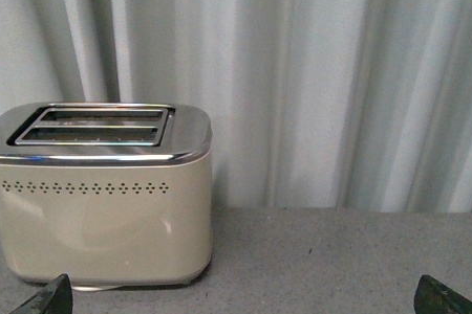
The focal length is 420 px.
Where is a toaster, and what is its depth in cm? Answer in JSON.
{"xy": [99, 187], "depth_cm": 41.7}
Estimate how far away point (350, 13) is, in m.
0.501
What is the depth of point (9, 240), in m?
0.459
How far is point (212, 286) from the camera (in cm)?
50.0
